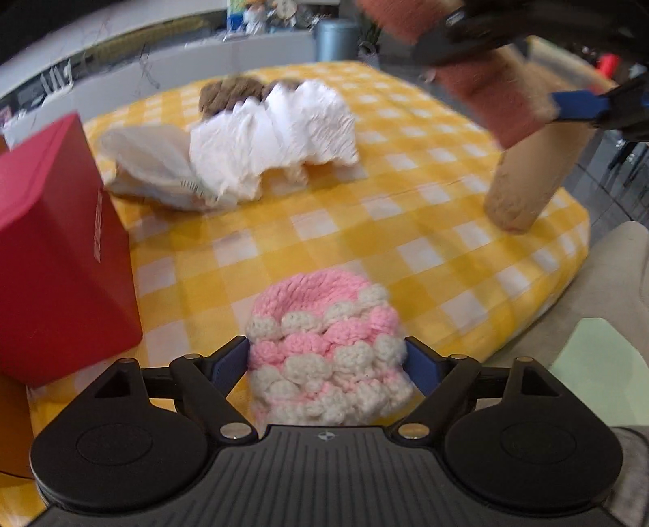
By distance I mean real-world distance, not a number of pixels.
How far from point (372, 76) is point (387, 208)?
0.373 metres

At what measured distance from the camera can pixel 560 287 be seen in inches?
8.80

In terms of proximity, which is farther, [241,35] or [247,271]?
[241,35]

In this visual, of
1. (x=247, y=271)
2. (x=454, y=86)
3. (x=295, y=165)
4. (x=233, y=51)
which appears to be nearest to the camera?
(x=454, y=86)

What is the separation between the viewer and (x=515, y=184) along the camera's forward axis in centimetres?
20.1

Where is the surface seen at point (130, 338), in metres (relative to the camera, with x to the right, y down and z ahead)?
(-0.122, 0.042, 0.158)

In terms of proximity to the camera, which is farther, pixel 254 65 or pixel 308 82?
pixel 254 65

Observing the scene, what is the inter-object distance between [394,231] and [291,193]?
9.0cm

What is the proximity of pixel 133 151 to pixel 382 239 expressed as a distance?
195 millimetres

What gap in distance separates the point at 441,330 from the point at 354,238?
9.0 centimetres

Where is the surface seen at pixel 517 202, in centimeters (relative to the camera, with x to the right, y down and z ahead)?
(16.0, -5.7, 21.0)

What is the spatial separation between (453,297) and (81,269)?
0.733ft

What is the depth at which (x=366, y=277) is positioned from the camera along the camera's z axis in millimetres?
202

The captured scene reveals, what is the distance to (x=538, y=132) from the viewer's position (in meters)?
0.160

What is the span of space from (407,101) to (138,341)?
45.0 cm

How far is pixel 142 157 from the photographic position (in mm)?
176

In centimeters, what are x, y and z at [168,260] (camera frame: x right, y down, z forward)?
(-11.6, -0.8, 20.3)

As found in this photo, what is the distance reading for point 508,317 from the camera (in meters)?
0.191

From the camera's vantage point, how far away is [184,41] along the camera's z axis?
47.01 inches

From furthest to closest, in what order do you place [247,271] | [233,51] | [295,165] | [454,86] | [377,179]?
1. [233,51]
2. [377,179]
3. [295,165]
4. [247,271]
5. [454,86]

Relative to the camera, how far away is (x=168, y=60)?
107.3 cm

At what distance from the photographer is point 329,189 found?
25.3cm

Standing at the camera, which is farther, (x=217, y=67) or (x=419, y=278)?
(x=217, y=67)
